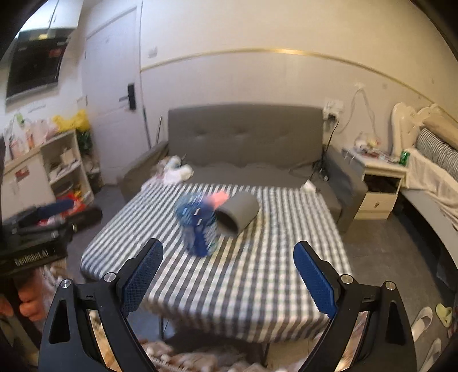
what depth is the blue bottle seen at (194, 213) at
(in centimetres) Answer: The camera is 27.5 cm from the blue bottle seen at (194, 213).
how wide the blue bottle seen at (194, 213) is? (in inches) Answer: 2.3 in, roughly.
